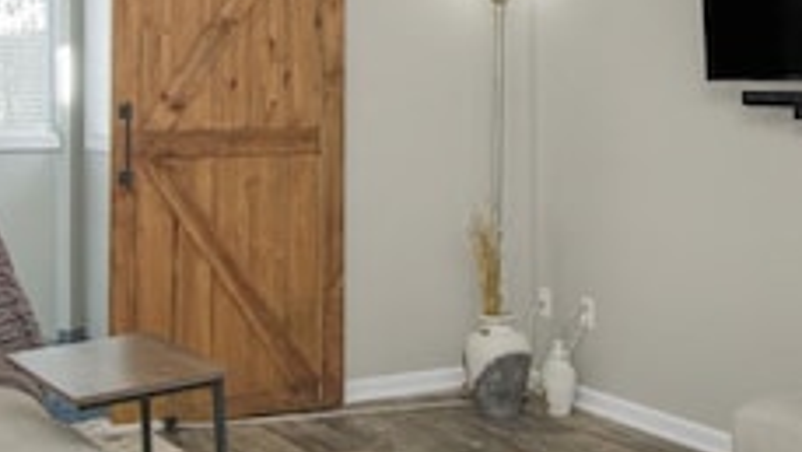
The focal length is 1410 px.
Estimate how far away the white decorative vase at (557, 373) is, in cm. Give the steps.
Endpoints: (557, 338), (560, 418)
True span ≈ 31.0 cm
Apparent span = √((560 - 557)² + (418 - 338)²) = 80 px
Depth = focal length · true span / apparent span = 1410 · 31.0 / 80 = 546.4 cm
